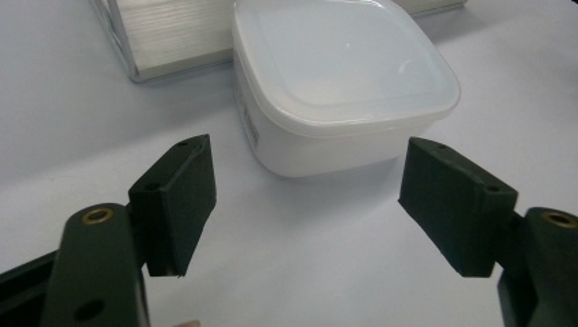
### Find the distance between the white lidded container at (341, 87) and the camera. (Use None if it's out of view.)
Depth: 157 mm.

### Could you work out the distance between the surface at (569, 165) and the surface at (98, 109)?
376 mm

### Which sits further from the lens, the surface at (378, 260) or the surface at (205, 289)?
The surface at (378, 260) is further.

